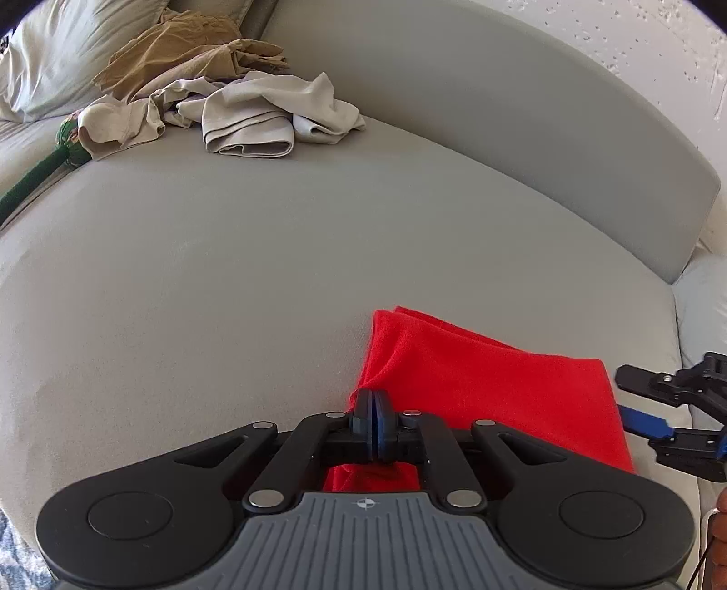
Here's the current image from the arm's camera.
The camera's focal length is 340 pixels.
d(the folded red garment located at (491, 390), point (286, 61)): 57.7 centimetres
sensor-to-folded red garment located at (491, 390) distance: 17.7 centimetres
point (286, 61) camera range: 43.2 centimetres
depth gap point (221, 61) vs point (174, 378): 13.2 centimetres
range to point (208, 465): 7.2 centimetres
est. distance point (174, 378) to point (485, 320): 20.8 centimetres
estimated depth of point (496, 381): 18.4 centimetres
